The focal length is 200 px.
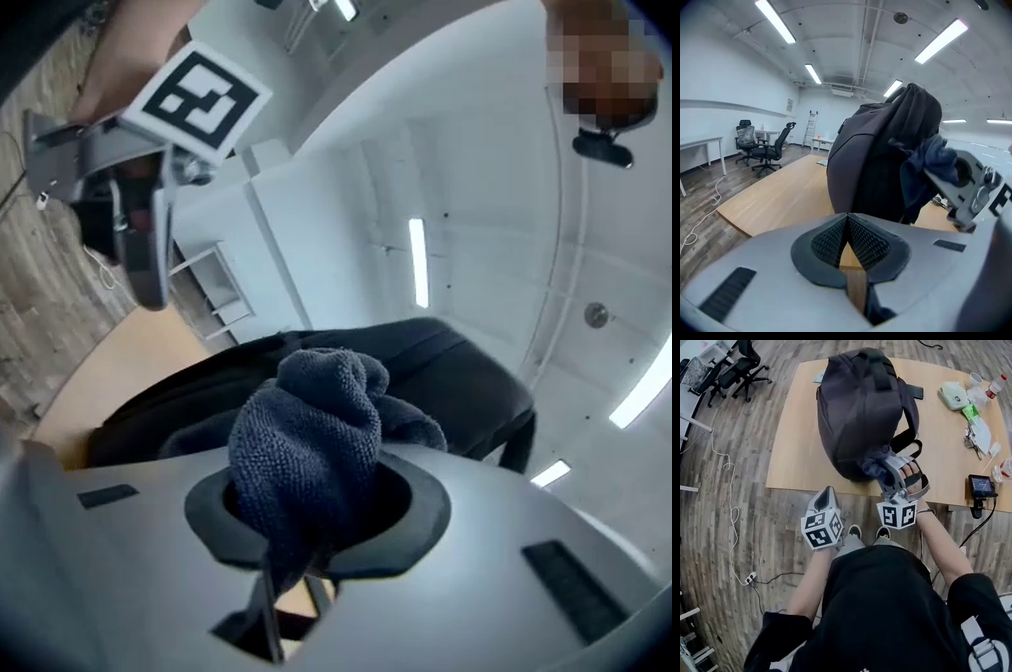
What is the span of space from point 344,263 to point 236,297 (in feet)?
6.48

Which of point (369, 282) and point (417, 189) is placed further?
point (369, 282)

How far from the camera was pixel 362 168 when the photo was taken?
8.594 ft

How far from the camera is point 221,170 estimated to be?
1.99m

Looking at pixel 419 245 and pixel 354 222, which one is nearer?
pixel 419 245

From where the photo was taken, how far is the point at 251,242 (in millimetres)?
2722

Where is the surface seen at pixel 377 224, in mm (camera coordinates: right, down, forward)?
(747, -1966, 3196)

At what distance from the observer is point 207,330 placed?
2491 millimetres

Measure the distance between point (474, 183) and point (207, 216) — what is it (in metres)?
3.48

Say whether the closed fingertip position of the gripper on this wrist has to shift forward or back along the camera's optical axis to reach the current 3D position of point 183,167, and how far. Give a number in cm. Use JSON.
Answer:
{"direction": "back", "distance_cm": 2.3}

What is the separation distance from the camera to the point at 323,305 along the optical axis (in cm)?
370.7

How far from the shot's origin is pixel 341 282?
11.897ft

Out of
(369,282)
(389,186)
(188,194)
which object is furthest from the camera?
(369,282)

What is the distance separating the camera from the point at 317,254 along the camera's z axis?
3192 mm

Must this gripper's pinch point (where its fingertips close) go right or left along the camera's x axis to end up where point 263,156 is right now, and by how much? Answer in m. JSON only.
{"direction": "left", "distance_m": 0.937}

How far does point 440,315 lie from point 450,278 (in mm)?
764

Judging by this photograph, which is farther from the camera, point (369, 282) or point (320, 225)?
point (369, 282)

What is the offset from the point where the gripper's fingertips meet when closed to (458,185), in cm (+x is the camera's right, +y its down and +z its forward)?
(151.5, -183.5, 174.2)

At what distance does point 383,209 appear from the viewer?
2.93 meters

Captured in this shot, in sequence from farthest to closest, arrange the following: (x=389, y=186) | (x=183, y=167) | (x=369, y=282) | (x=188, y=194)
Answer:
1. (x=369, y=282)
2. (x=389, y=186)
3. (x=188, y=194)
4. (x=183, y=167)

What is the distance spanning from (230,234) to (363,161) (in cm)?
241.1

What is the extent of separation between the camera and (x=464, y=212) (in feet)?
6.58

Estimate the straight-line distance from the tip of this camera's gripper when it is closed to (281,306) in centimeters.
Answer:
350.9

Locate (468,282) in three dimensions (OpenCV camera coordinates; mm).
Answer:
(1888, -740, 2496)

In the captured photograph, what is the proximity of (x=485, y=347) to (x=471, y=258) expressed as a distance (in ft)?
4.53

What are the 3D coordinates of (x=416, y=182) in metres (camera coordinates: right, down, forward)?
(1.124, -2.075, 2.204)

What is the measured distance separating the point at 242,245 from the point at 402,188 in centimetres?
253.6
